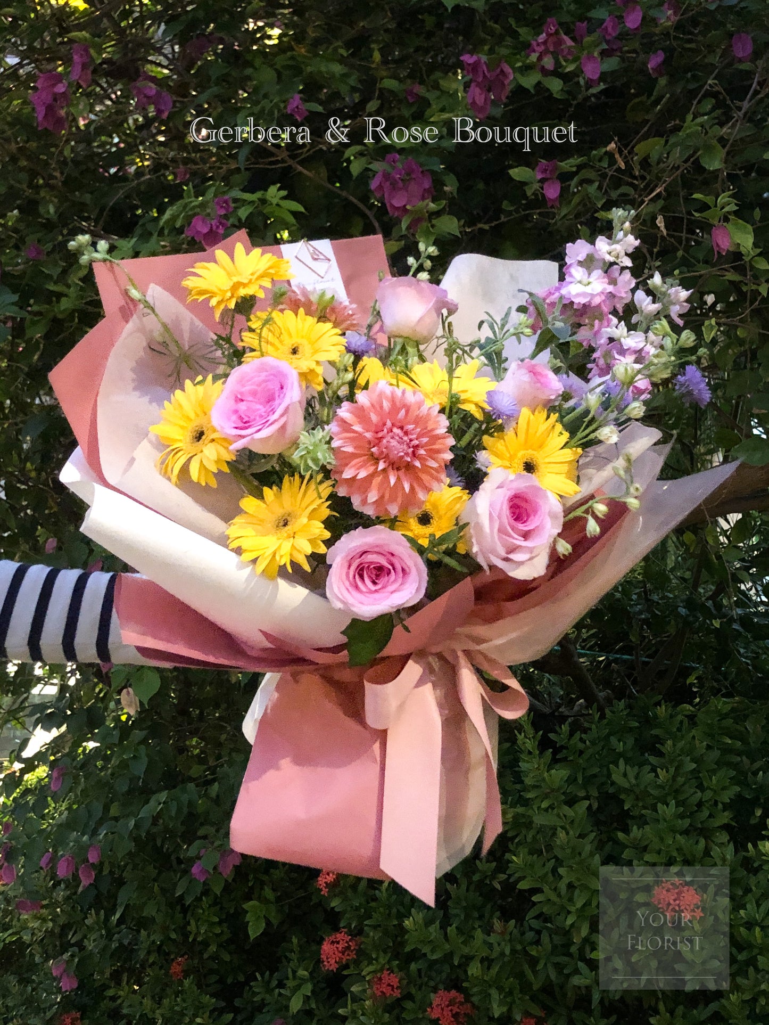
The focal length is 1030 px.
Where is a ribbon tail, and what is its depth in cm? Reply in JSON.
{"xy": [412, 793], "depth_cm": 84.0}
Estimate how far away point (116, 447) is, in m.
0.863
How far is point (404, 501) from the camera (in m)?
0.761
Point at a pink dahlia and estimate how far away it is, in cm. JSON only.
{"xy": [389, 450], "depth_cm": 73.1}
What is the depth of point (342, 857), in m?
0.864
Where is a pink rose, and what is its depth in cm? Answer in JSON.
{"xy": [513, 524], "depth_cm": 74.8}
